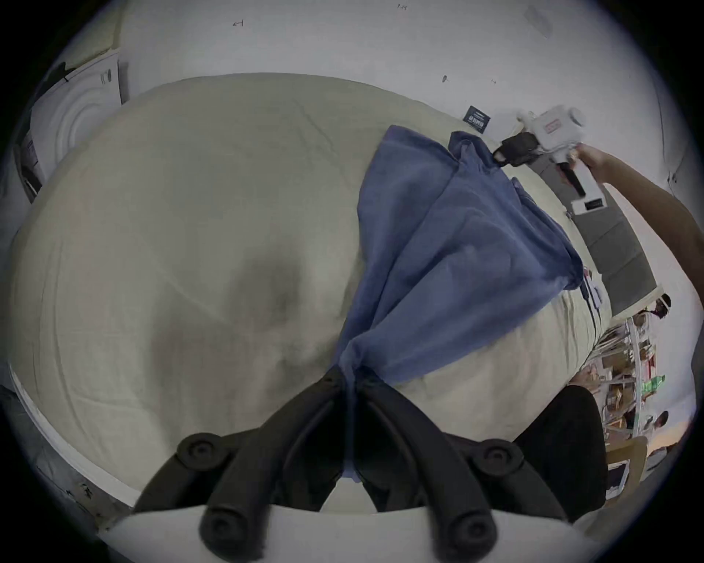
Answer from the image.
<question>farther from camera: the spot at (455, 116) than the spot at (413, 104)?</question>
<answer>yes</answer>
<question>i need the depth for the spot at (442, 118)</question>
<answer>about 50.2 centimetres</answer>
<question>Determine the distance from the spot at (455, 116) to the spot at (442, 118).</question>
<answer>about 22.5 centimetres</answer>
